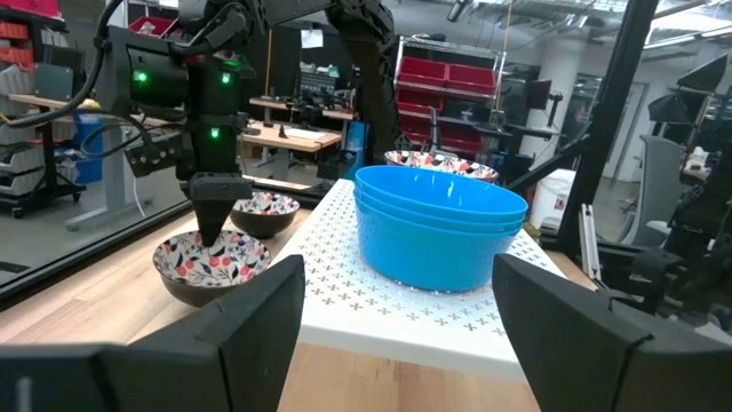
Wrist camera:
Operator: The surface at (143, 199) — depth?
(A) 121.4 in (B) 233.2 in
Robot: A
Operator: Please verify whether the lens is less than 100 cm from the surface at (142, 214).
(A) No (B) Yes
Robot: A
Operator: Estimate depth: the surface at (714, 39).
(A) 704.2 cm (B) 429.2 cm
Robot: B
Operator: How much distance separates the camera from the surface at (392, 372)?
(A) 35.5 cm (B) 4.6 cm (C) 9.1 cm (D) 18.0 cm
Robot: A
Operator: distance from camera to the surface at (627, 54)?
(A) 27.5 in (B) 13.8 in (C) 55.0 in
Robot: A
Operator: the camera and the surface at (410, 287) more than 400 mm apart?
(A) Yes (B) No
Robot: B
